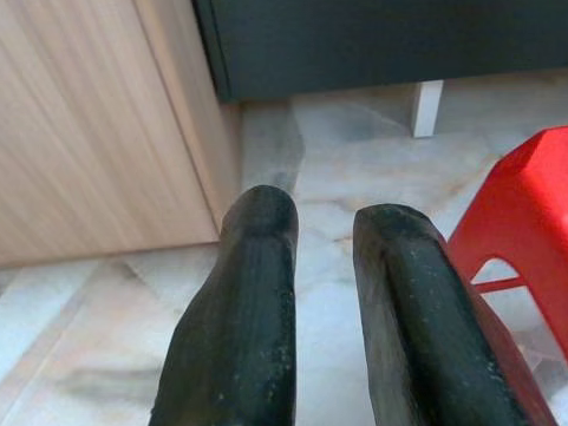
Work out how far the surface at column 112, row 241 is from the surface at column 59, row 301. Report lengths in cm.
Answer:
17.2
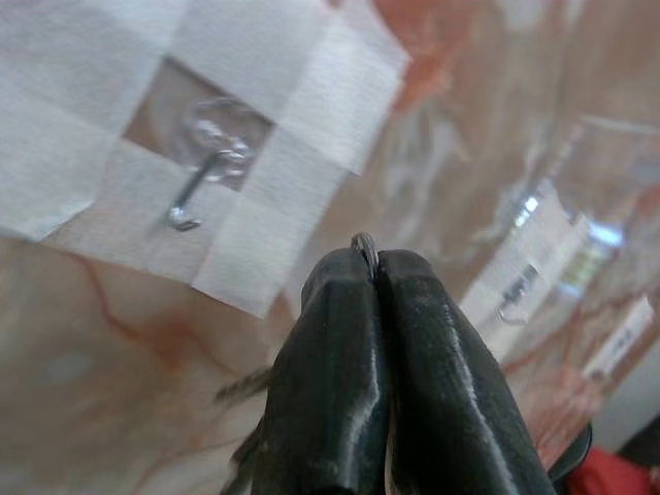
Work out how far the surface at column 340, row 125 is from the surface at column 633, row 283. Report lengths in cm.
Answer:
40.6
